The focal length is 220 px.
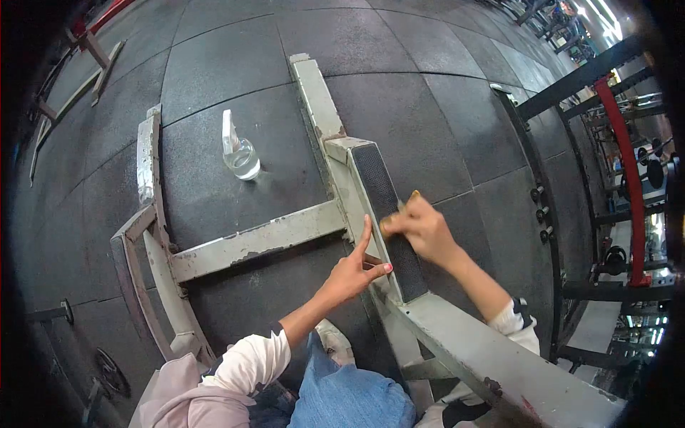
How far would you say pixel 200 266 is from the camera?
1.429 ft

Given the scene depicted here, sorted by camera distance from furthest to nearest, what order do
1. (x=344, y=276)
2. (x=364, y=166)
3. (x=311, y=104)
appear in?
(x=311, y=104)
(x=364, y=166)
(x=344, y=276)

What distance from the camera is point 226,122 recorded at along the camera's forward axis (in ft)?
1.126

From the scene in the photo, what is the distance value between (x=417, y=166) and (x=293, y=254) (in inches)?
17.22

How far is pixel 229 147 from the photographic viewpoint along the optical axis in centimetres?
35.2

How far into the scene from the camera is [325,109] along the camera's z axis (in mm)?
547

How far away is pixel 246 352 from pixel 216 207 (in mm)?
400

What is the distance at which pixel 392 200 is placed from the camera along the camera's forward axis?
38.2 centimetres

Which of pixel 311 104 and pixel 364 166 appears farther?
pixel 311 104

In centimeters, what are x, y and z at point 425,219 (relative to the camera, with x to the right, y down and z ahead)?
(12.1, 0.9, 32.0)

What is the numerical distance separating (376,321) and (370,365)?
156mm

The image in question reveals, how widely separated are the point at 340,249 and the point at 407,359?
375mm

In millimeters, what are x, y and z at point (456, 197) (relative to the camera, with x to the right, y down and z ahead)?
(363, -52, 659)

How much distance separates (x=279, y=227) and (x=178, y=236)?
0.300m

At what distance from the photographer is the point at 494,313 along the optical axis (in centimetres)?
28.6

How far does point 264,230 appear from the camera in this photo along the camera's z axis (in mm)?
486

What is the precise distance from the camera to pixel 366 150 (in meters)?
0.390

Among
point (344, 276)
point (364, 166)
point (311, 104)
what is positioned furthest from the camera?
point (311, 104)

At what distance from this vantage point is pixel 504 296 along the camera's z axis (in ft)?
0.936

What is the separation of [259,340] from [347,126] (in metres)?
0.563

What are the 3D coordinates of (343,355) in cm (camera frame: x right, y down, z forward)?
(-0.6, 36.6, 48.2)

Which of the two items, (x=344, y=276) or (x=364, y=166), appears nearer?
(x=344, y=276)
